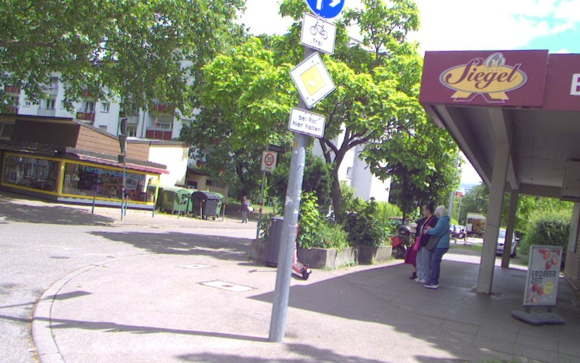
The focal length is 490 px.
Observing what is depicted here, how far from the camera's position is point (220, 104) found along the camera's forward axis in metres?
14.0

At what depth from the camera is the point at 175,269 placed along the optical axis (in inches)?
382

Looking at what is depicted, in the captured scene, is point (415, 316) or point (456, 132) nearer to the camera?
point (415, 316)

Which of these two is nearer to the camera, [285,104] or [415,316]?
[415,316]

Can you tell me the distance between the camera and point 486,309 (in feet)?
26.0

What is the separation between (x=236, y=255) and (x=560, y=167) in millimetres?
9031

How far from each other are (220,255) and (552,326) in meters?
8.06

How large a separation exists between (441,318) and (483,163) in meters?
6.87

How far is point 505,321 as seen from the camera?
715 cm

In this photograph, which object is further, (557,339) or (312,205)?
(312,205)

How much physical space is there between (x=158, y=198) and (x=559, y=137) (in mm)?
22325

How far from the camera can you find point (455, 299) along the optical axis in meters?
8.46

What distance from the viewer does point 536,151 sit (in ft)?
37.4

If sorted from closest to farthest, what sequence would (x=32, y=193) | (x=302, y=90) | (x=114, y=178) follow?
(x=302, y=90) → (x=32, y=193) → (x=114, y=178)

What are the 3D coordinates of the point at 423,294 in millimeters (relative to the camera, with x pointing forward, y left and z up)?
(8823, -2477, -2008)

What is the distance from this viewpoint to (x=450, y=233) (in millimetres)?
9523

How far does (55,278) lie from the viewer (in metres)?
7.88

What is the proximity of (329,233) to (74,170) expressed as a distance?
1720 centimetres

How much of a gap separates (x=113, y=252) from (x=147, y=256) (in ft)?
2.97

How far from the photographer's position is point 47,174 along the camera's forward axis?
26117 millimetres

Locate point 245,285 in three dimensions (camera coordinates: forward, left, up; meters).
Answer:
(8.46, 0.76, -1.74)

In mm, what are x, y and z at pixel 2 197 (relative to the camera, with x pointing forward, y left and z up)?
(23307, 13064, -760)

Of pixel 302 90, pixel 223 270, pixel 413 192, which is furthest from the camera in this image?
pixel 413 192
